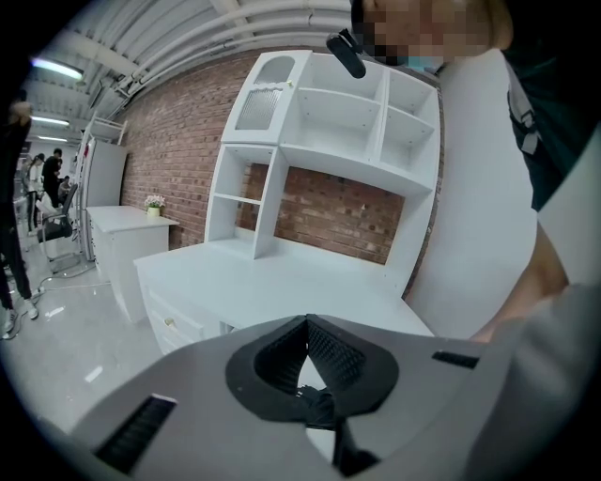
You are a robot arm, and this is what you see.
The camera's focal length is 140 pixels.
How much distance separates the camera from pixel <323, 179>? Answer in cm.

approximately 80.4 cm

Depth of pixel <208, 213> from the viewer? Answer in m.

approximately 0.601 m

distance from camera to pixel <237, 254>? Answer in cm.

approximately 60.2 cm

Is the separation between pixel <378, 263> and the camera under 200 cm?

yes

